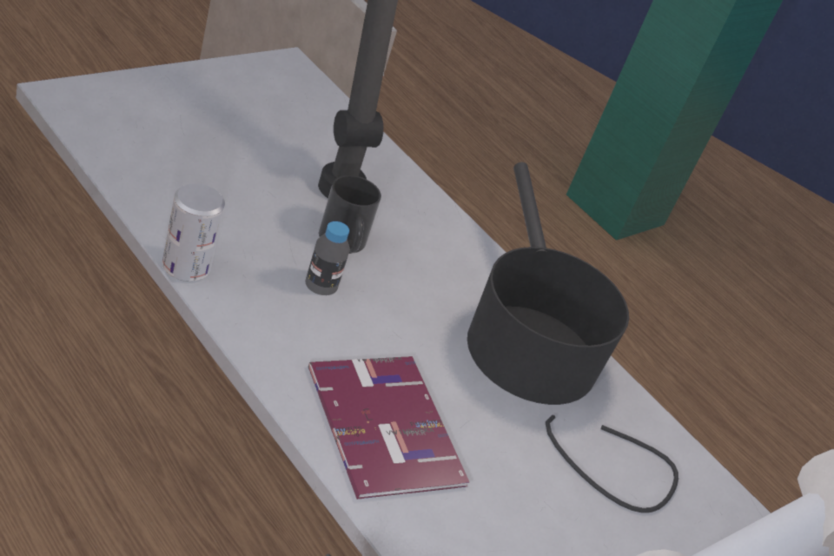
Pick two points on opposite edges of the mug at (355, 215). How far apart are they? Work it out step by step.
True size ≈ 7.1 cm
Opposite edges: (326, 206), (373, 221)
Size in the image = √((373 - 326)² + (221 - 206)²) = 49 px
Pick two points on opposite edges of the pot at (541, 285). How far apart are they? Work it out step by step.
True size ≈ 19.6 cm
Opposite edges: (490, 271), (627, 309)
Size in the image = √((627 - 490)² + (309 - 271)²) = 142 px
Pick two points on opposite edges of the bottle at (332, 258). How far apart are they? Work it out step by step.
True size ≈ 4.6 cm
Opposite edges: (312, 253), (345, 262)
Size in the image = √((345 - 312)² + (262 - 253)²) = 34 px
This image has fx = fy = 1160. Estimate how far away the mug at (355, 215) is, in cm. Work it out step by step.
Depth = focal length · true size / size in the image = 1160 · 7.1 / 49 = 168.1 cm
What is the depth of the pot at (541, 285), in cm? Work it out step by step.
Depth = focal length · true size / size in the image = 1160 · 19.6 / 142 = 160.1 cm
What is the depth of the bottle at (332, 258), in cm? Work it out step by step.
Depth = focal length · true size / size in the image = 1160 · 4.6 / 34 = 156.9 cm
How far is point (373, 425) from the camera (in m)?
1.442
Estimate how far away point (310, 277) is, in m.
1.605
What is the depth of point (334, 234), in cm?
155.7
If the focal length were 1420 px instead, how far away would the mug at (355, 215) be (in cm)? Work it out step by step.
Depth = focal length · true size / size in the image = 1420 · 7.1 / 49 = 205.8 cm
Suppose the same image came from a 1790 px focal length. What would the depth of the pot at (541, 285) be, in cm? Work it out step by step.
Depth = focal length · true size / size in the image = 1790 · 19.6 / 142 = 247.1 cm
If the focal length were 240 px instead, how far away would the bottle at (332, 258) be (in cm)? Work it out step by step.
Depth = focal length · true size / size in the image = 240 · 4.6 / 34 = 32.5 cm
